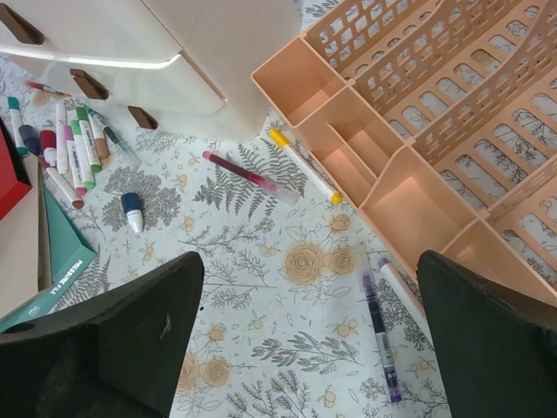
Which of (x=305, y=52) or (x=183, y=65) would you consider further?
(x=305, y=52)

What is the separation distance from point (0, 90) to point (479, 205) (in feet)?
2.560

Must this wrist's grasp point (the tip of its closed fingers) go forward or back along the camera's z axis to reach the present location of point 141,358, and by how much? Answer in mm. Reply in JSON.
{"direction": "back", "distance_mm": 49}

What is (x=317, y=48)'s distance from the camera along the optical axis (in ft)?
1.272

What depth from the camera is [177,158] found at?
49.5 centimetres

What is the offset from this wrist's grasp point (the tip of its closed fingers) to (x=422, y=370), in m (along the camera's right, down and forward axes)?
(0.114, 0.121, 0.168)

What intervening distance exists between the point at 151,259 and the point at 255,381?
0.627 ft

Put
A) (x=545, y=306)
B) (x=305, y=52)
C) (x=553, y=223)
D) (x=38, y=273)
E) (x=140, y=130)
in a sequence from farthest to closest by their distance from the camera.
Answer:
1. (x=140, y=130)
2. (x=38, y=273)
3. (x=305, y=52)
4. (x=553, y=223)
5. (x=545, y=306)

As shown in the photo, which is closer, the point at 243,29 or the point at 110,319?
the point at 110,319

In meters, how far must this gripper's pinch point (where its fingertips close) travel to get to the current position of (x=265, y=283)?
0.257

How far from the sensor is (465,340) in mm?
100

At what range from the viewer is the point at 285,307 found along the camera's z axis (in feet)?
1.250

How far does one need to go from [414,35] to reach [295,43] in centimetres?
11.4

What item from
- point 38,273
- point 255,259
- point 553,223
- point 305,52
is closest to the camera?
point 553,223

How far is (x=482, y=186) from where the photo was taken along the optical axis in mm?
341

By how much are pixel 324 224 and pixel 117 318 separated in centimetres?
31.6

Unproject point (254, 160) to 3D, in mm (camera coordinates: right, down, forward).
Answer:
(-27, -57, 450)

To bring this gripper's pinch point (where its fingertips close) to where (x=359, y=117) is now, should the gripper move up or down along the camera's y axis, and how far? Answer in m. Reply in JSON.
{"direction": "up", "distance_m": 0.111}

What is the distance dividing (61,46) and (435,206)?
0.372 meters

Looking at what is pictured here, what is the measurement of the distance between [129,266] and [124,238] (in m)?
0.038

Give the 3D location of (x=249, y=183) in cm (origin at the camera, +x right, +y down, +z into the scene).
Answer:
(-3.3, -3.0, 44.3)

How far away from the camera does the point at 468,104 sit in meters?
0.306

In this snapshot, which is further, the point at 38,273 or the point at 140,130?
the point at 140,130

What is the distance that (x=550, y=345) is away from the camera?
0.063 m

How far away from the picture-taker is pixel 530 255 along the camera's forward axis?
306mm

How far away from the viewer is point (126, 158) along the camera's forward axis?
516mm

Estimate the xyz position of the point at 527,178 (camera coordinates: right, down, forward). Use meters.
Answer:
(0.180, -0.022, 0.255)
